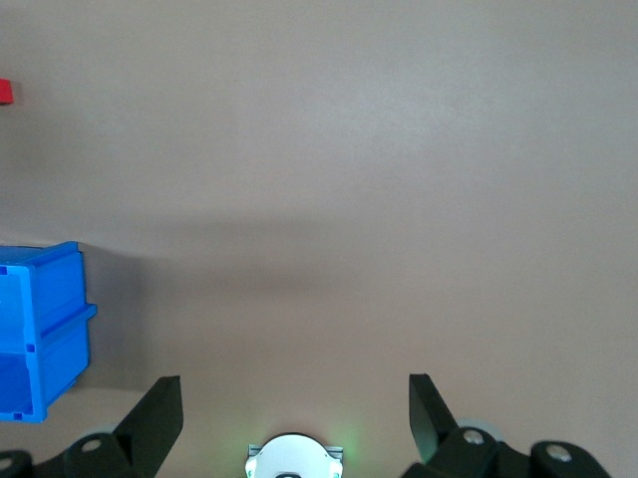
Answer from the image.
Operator: Given 37 inches, is the spot at pixel [153, 130] nearer the camera than that? Write 1 for yes and 0 for no.
Robot: 1
Operator: For the spot at pixel [574, 279] and the spot at pixel [165, 433], how much farther from the camera is the first?
Robot: Roughly 20.7 inches.
Operator: Looking at this photo, is the spot at pixel [60, 457] or the spot at pixel [307, 315] farther from where the picture was taken?
Robot: The spot at pixel [307, 315].
Operator: Tell me how far into the scene the spot at pixel [19, 49] sits, measured from the camera.
Robot: Roughly 24.0 inches.
Operator: Estimate the true distance between the spot at pixel [19, 49] and the spot at pixel [307, 315].
Robot: Roughly 25.1 inches.
Operator: Looking at this photo, what's the depth of the spot at pixel [395, 138]?
Robot: Roughly 24.4 inches.
